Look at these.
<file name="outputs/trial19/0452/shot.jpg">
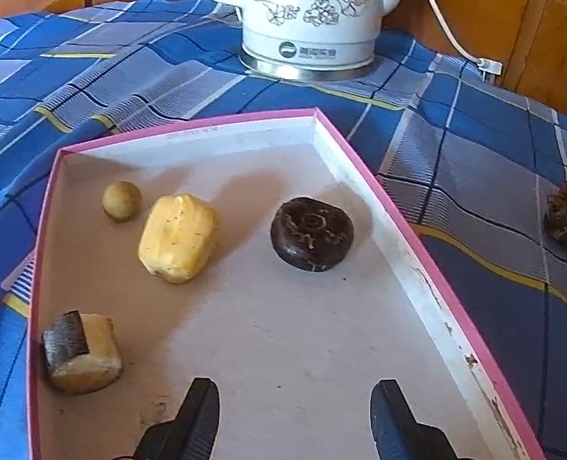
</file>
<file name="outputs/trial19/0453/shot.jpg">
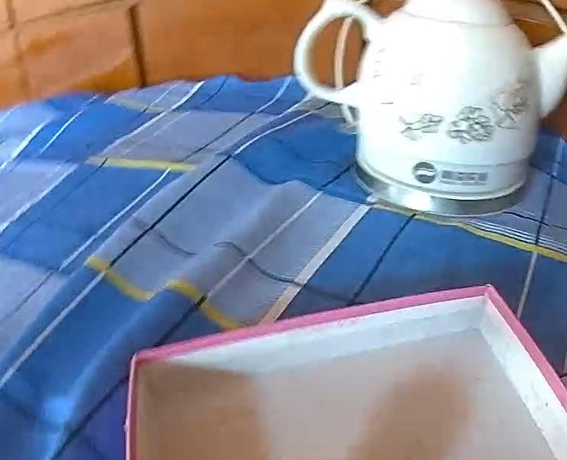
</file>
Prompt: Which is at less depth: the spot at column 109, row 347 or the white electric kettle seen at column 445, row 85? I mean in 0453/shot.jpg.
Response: The spot at column 109, row 347.

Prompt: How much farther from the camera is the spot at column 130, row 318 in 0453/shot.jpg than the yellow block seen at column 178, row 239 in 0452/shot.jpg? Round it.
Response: 5 centimeters.

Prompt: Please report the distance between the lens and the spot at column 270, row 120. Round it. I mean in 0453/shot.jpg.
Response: 51 centimeters.

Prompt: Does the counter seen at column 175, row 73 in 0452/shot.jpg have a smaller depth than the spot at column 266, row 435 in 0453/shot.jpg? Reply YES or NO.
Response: NO.

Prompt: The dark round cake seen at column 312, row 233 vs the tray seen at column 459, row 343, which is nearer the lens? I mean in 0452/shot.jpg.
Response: The tray.

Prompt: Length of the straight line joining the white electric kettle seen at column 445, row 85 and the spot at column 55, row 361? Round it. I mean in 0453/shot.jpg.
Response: 30 centimeters.

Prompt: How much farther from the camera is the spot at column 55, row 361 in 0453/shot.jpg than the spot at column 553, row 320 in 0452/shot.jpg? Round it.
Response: 4 centimeters.

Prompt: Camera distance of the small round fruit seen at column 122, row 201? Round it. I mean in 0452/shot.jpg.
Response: 23 centimeters.

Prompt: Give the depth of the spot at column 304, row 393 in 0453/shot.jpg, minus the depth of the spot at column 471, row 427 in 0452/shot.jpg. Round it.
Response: 6 centimeters.

